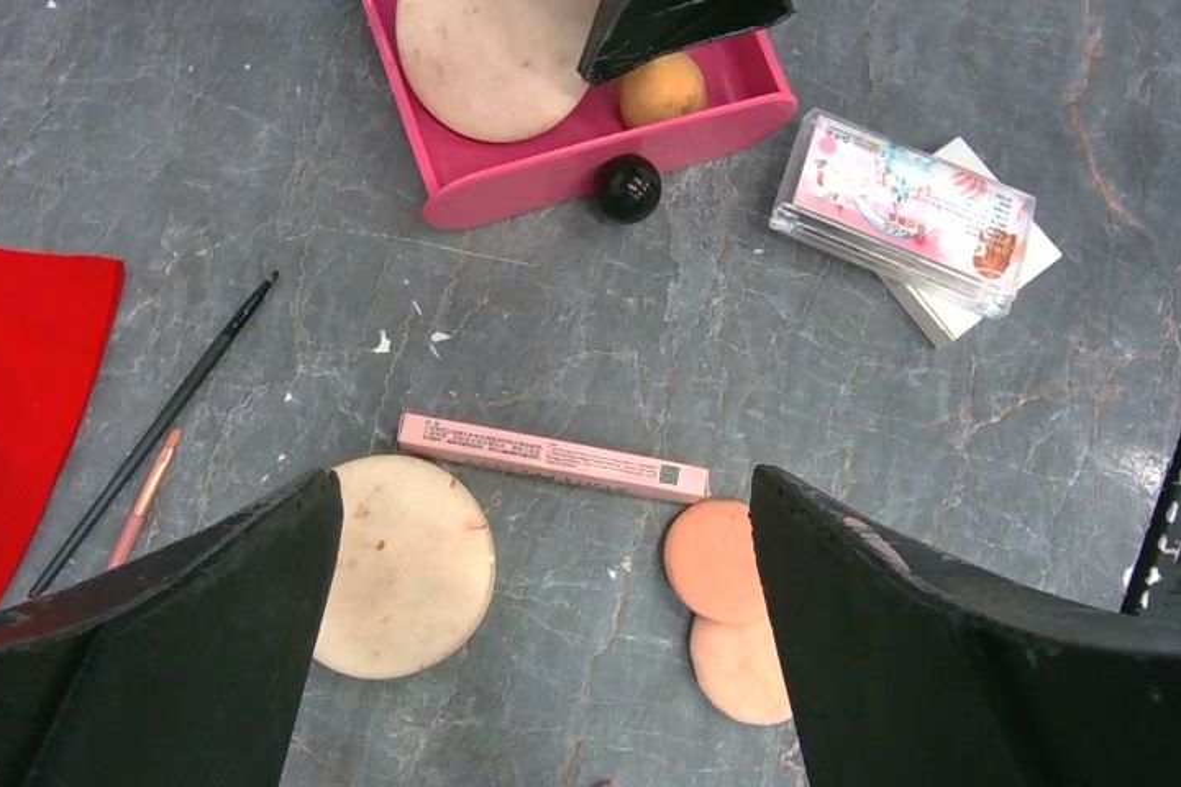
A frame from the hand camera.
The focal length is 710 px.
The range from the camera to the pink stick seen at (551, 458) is 0.29 meters.
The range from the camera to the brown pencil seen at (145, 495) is 0.29 meters.
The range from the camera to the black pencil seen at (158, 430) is 0.29 meters.
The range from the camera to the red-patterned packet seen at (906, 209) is 0.32 meters.
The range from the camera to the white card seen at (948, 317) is 0.33 meters.
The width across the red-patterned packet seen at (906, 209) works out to 0.06 meters.
